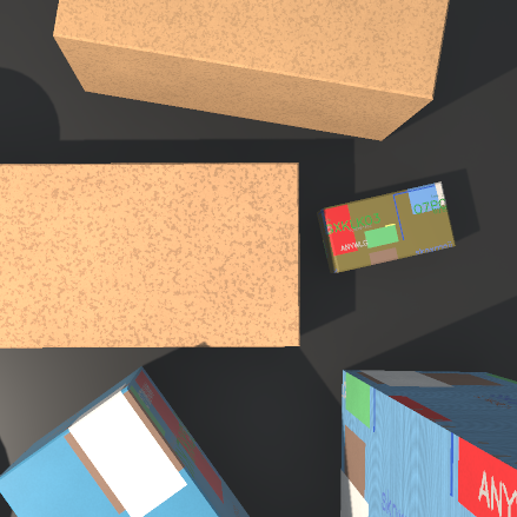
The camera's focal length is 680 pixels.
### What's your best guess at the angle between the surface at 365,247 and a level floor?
0°

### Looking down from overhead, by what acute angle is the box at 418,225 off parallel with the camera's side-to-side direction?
13°

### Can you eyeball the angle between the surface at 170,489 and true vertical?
90°

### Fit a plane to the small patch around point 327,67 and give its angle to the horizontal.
0°

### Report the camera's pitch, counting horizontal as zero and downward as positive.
84°

